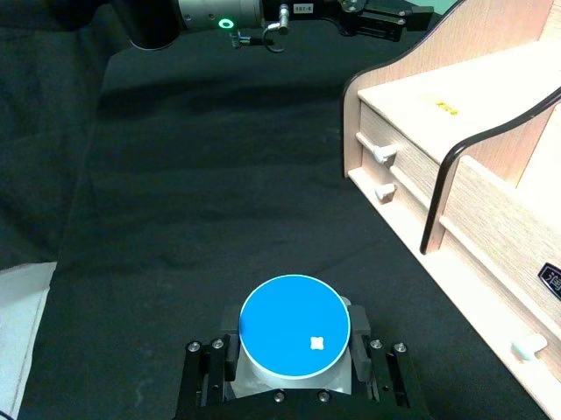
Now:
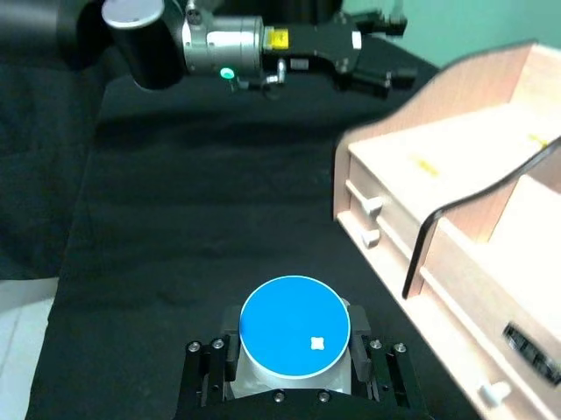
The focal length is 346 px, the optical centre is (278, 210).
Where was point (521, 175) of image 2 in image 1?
[557, 102]
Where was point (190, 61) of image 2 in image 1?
[185, 12]
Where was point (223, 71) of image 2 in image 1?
[221, 21]
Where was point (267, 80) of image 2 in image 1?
[269, 27]
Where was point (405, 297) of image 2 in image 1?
[423, 253]
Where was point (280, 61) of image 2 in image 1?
[283, 6]
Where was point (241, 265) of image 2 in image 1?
[247, 226]
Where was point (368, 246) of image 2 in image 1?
[382, 201]
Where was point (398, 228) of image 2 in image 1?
[414, 176]
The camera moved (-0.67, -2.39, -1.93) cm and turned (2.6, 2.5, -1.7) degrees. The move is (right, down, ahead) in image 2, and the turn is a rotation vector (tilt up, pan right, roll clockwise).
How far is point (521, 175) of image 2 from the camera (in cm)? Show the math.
Match in image 1: (557, 102)
Lens distortion: small
With the camera's turn undone = (557, 102) rotated by (-2.6, -2.5, 1.7) degrees = (532, 130)
Parallax in y = 130 − 175 = -45 px
Pixels from centre = 130 − 210 = -80 px
Depth = (focal length × move down − pixels from centre × move ahead) / parallax = (346 × (-2.39) − (-80) × (-1.93)) / (-45) = (-826.94 − 154.4) / (-45) = -981.34 / (-45) = 21.8 cm
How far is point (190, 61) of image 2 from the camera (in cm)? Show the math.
Match in image 1: (185, 12)
Lens distortion: small
With the camera's turn undone = (185, 12) rotated by (-2.6, -2.5, 1.7) degrees = (177, 27)
Parallax in y = 27 − 61 = -34 px
Pixels from centre = 27 − 210 = -183 px
Depth = (focal length × move down − pixels from centre × move ahead) / parallax = (346 × (-2.39) − (-183) × (-1.93)) / (-34) = (-826.94 − 353.19) / (-34) = -1180.13 / (-34) = 34.7 cm
